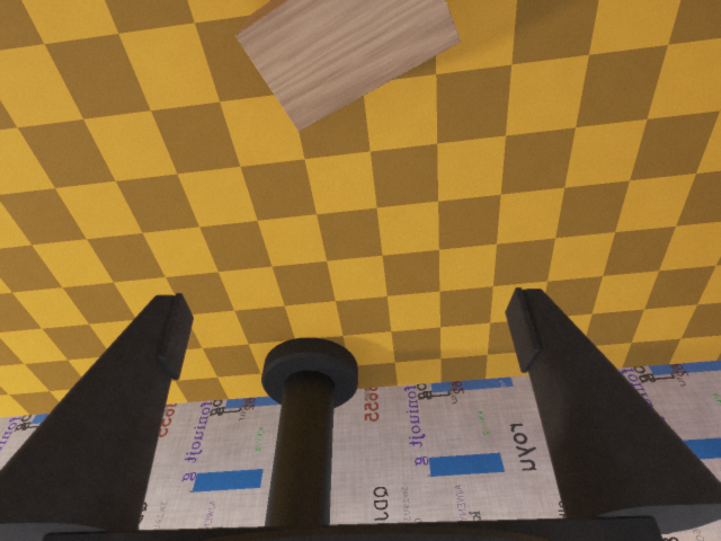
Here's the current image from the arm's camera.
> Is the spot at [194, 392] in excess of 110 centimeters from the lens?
no
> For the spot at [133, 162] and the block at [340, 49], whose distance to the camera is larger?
spot at [133, 162]
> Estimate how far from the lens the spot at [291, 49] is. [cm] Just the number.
21.9
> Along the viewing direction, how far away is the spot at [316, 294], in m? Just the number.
0.384
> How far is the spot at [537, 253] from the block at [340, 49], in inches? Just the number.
8.7
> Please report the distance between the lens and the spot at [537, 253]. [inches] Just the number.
14.1
